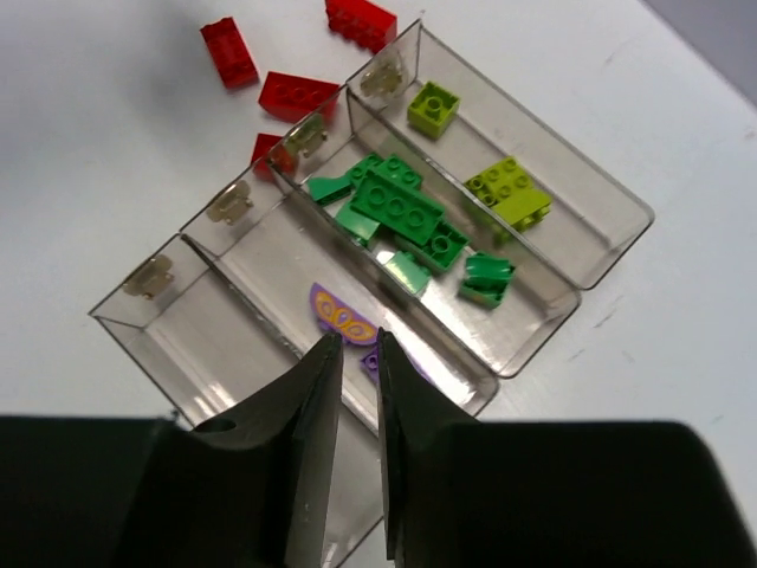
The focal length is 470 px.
Question: If the gripper closed right now aiming at the glossy red brick seen at x=290, y=97, on which side of the glossy red brick seen at x=290, y=97, from the camera's view, would the gripper close, right or left?
Answer: right

Question: Suppose the robot wants the red lego seen at x=227, y=47 to leave its view as fast as possible. Should it rotate the camera right or left?
Answer: right

